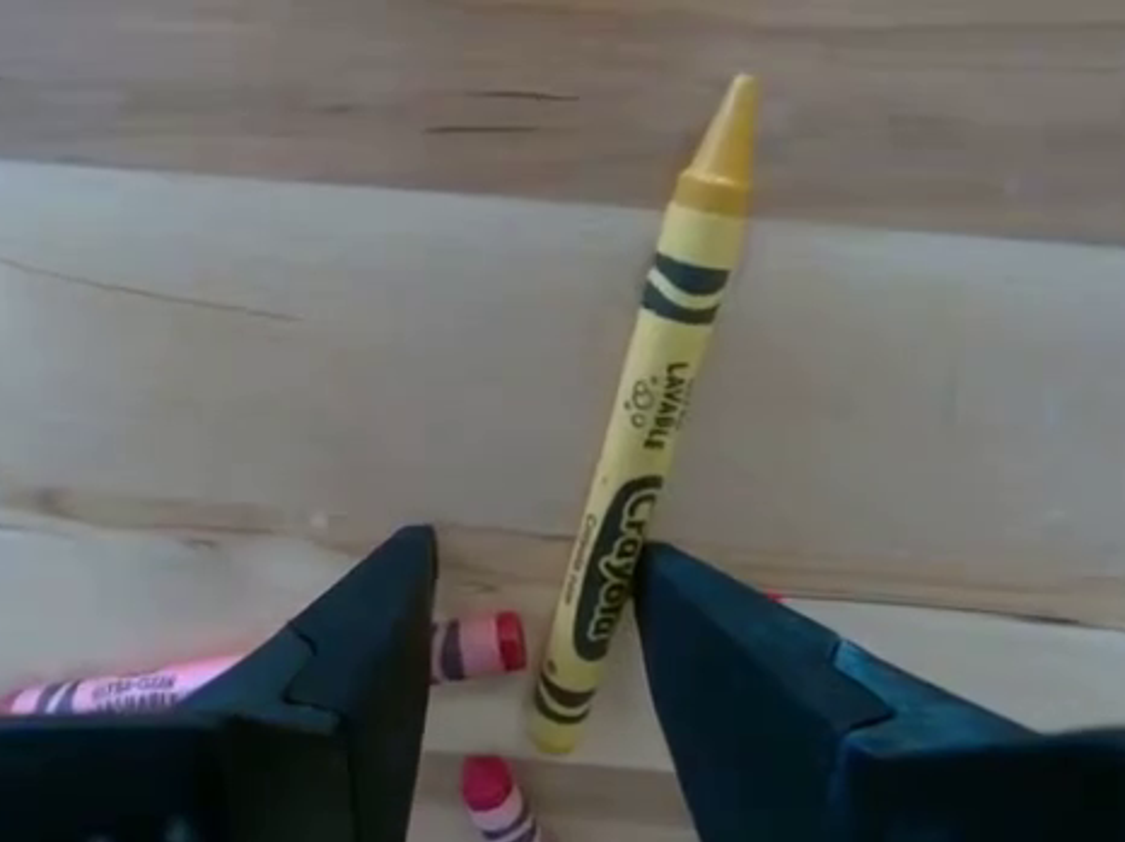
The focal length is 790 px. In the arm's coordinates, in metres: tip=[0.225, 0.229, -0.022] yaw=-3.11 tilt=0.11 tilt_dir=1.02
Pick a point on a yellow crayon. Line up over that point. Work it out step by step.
Yellow crayon: at (643, 447)
Where the gripper would land: (553, 568)
Offset right in the image ≈ 0.009 m
Offset up in the image ≈ 0.025 m
Image right, in the arm's axes = (cos(yaw), sin(yaw)) = (cos(-3.11), sin(-3.11)) = (-1.000, -0.032)
Image up, in the arm's axes = (-sin(yaw), cos(yaw)) = (0.032, -1.000)
Move = offset right × image right + offset up × image up = 0.009 × (-1.000, -0.032) + 0.025 × (0.032, -1.000) = (-0.008, -0.025) m
Target = tip + move = (0.225, 0.229) + (-0.008, -0.025) = (0.217, 0.204) m
Distance to move = √((-0.008)² + (-0.025)²) = 0.026 m
Already lined up (within 0.02 m)? 0.026 ≥ 0.02, so no
